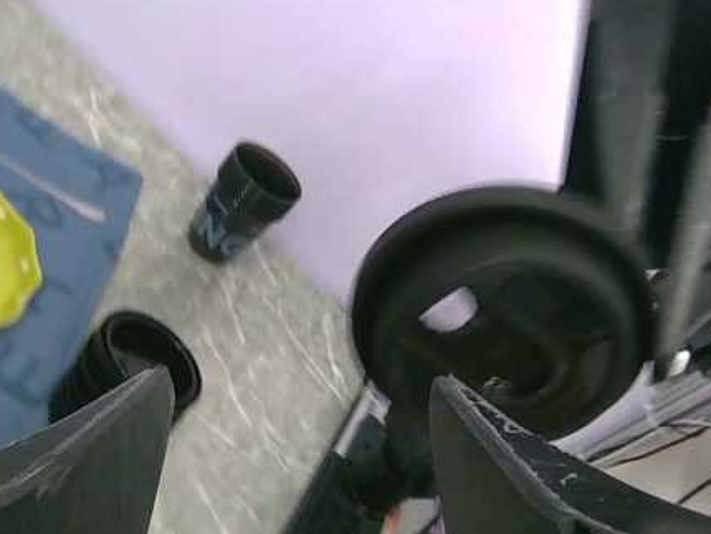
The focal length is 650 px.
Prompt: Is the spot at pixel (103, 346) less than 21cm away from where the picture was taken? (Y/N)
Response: N

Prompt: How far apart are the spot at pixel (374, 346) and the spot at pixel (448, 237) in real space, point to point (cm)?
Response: ~3.7cm

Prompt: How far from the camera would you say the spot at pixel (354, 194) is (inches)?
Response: It's roughly 33.3in from the lens.

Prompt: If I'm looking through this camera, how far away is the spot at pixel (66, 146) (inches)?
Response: 27.3in.

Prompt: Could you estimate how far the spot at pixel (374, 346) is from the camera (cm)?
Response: 18.3cm, roughly.

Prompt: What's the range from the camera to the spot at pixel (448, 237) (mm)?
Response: The camera is 174mm from the spot at pixel (448, 237).

